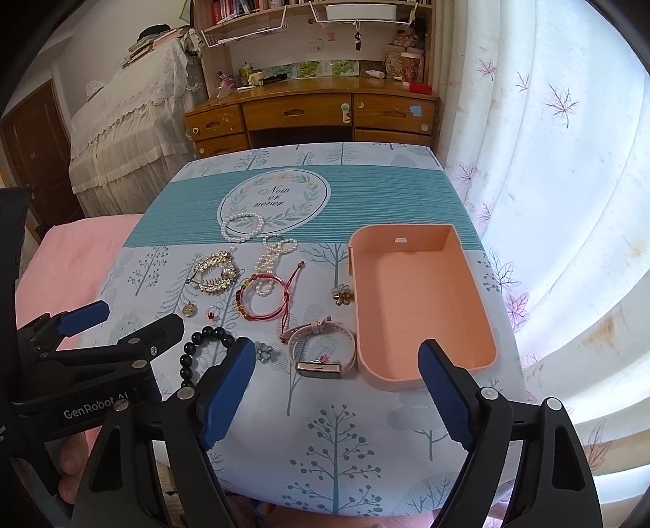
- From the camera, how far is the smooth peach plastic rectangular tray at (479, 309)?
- 0.220 m or so.
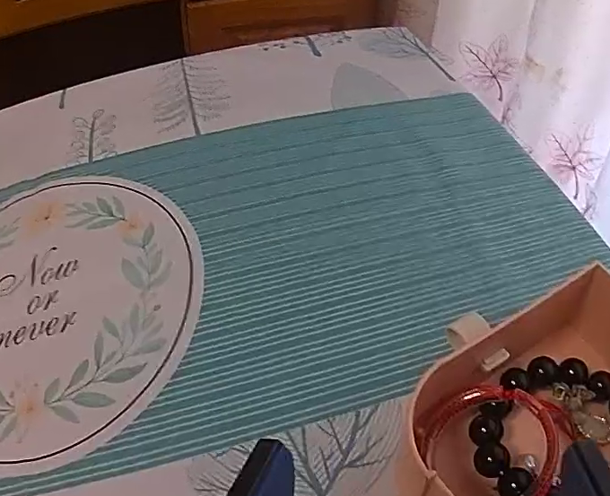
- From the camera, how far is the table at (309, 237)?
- 0.317 m or so.
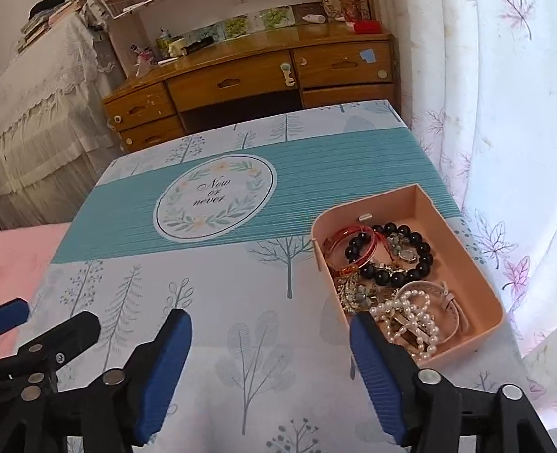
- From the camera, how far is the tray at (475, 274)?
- 0.225 m or so.
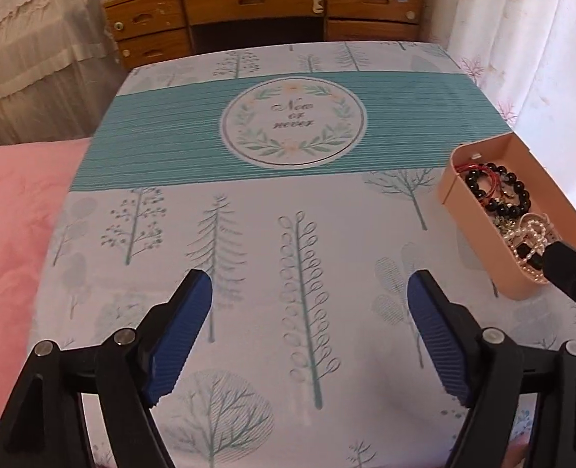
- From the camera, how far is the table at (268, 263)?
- 0.298 m or so.
